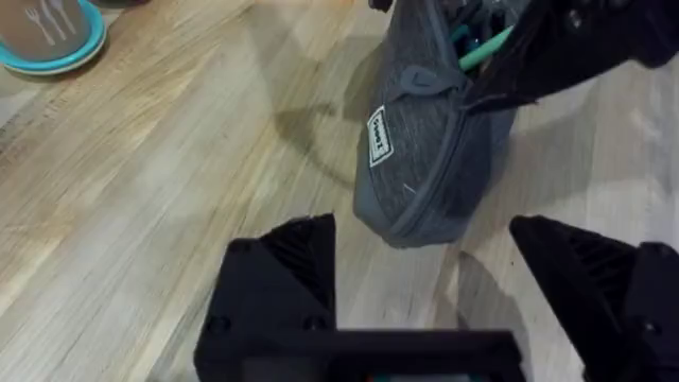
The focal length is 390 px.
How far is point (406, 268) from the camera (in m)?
0.256
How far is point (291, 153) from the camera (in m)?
0.286
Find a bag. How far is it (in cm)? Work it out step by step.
Position in the image: (428, 144)
Endpoints: (408, 246), (455, 52)
Span in the image = √((455 - 408)² + (246 - 52)²) = 200 px
Real span ≈ 12.0 cm
Depth = focal length · real span / span in the image = 390 · 12.0 / 200 = 23.4 cm
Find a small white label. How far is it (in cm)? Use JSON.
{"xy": [378, 128], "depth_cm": 25.0}
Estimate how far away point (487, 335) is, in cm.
10.2
